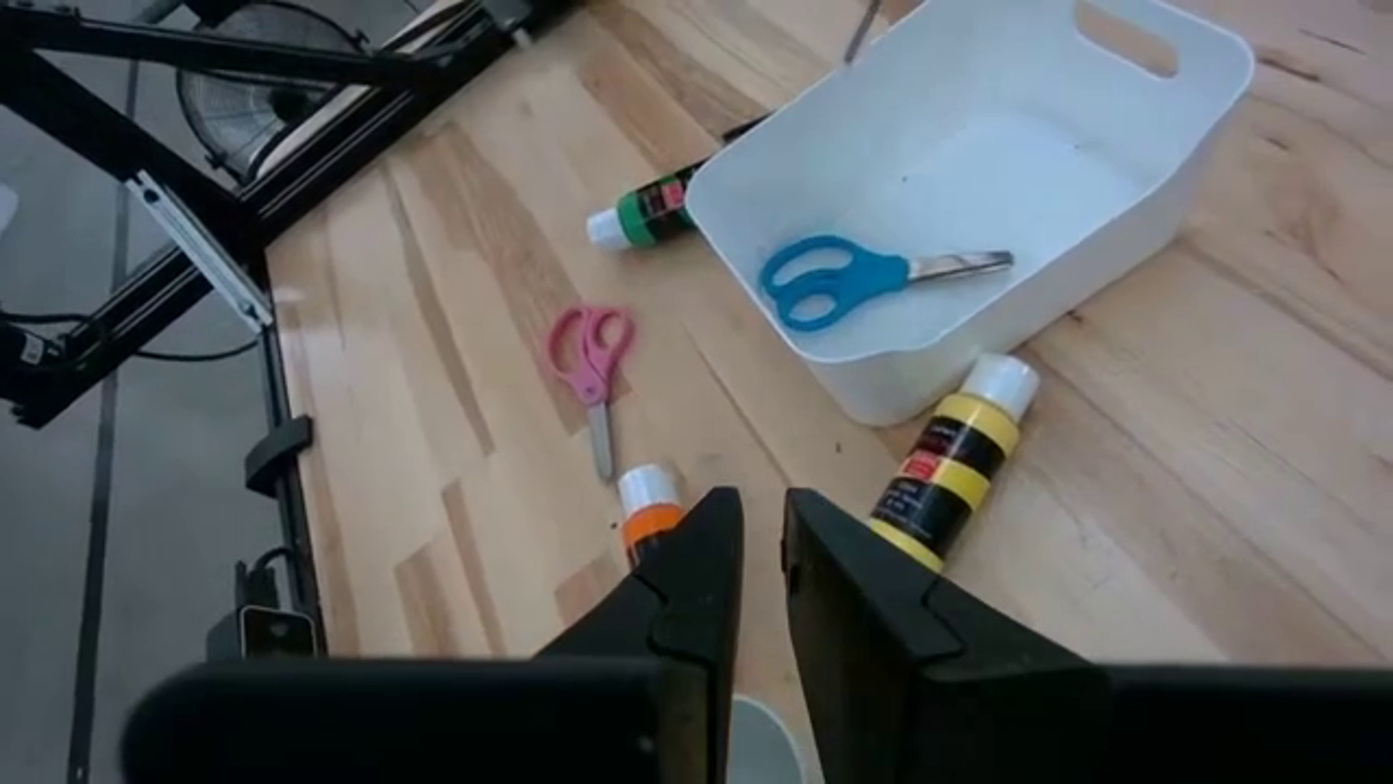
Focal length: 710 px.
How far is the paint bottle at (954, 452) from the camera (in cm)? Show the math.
True span ≈ 3.0 cm
Edge pixels: (922, 432), (991, 474)
Span in the image = √((991 - 922)² + (474 - 432)²) = 81 px
Depth = focal length × true span / span in the image = 710 × 3.0 / 81 = 26.3 cm
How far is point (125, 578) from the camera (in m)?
1.89
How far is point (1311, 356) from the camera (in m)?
0.27
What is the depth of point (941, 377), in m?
0.30
